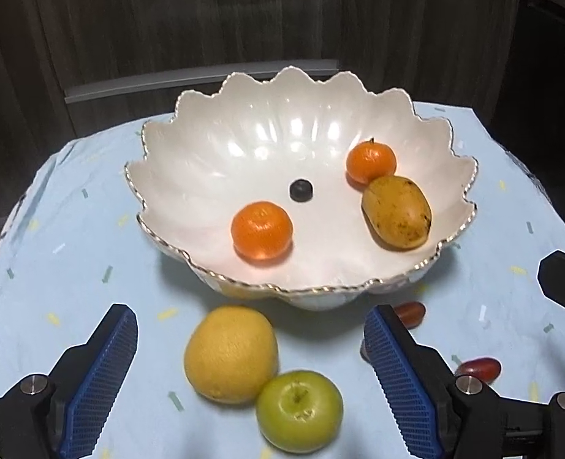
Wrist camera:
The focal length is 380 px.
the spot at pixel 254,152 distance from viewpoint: 0.379 meters.
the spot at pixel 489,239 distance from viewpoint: 0.307 meters.
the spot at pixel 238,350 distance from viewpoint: 0.194 meters.
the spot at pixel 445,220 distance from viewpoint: 0.272 meters.
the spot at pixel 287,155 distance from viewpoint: 0.382 meters.
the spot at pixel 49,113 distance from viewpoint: 0.681 meters.
